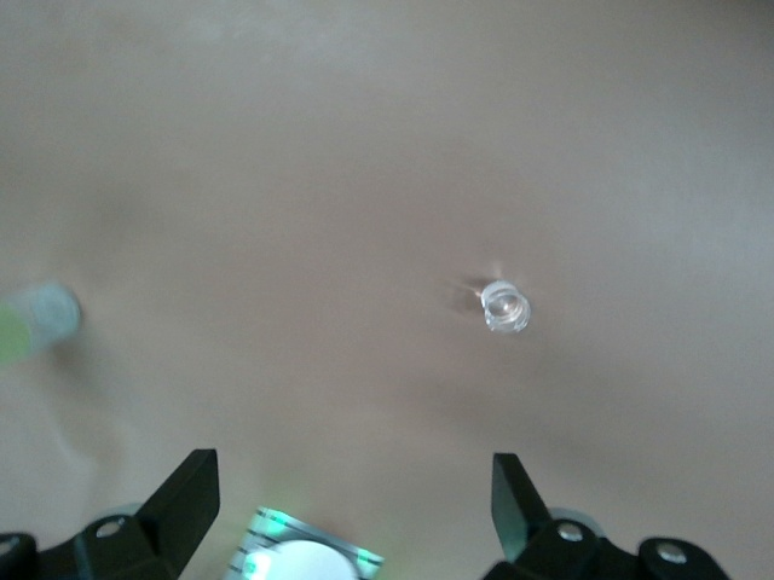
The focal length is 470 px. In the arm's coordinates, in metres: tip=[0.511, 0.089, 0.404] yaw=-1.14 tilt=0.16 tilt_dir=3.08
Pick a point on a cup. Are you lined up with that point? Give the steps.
Cup: at (503, 306)
Going straight down, the gripper lands at: (404, 254)
Gap right in the image ≈ 0.114 m
Gap up in the image ≈ -0.052 m
Image right, in the arm's axes = (cos(yaw), sin(yaw)) = (cos(-1.14), sin(-1.14)) = (0.418, -0.909)
Image up, in the arm's axes = (-sin(yaw), cos(yaw)) = (0.909, 0.418)
Move = gap right × image right + gap up × image up = 0.114 × (0.418, -0.909) + (-0.052) × (0.909, 0.418) = (0.000, -0.125) m
Goal = tip + move = (0.511, 0.089) + (0.000, -0.125) = (0.511, -0.036) m
Distance to move = √(0.000² + (-0.125)²) = 0.125 m
Lined up (within 0.02 m)? 0.125 ≥ 0.02, so no
